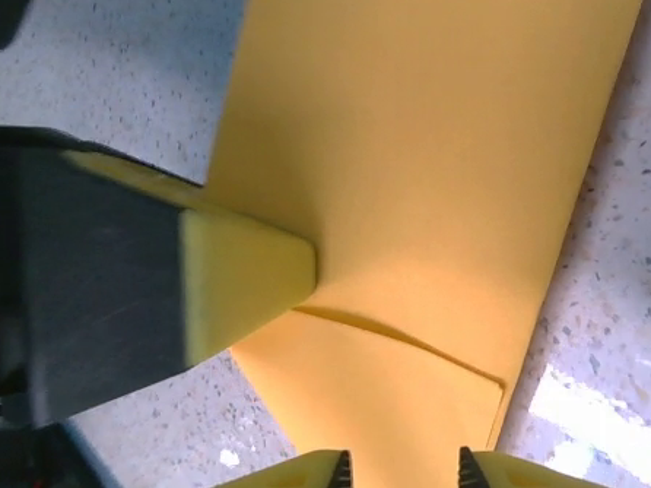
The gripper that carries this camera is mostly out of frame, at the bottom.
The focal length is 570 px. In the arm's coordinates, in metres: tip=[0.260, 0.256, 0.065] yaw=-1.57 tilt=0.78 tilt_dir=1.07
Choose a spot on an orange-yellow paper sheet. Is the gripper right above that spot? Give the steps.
Orange-yellow paper sheet: pixel (429, 56)
Going straight down, the gripper lands at: (571, 384)
Offset right in the image ~ -0.031 m
Offset up in the image ~ 0.079 m
Image right, in the arm's axes = (cos(yaw), sin(yaw)) = (cos(-1.57), sin(-1.57)) = (0.001, -1.000)
Image up, in the arm's axes = (-sin(yaw), cos(yaw)) = (1.000, 0.001)
Move = offset right * image right + offset up * image up = -0.031 * (0.001, -1.000) + 0.079 * (1.000, 0.001) = (0.079, 0.031) m
New position = tip + move = (0.260, 0.256) + (0.079, 0.031) = (0.339, 0.287) m
Distance to move = sqrt(0.079**2 + 0.031**2) = 0.085 m
Lined up (within 0.02 m)? 0.085 >= 0.02, so no
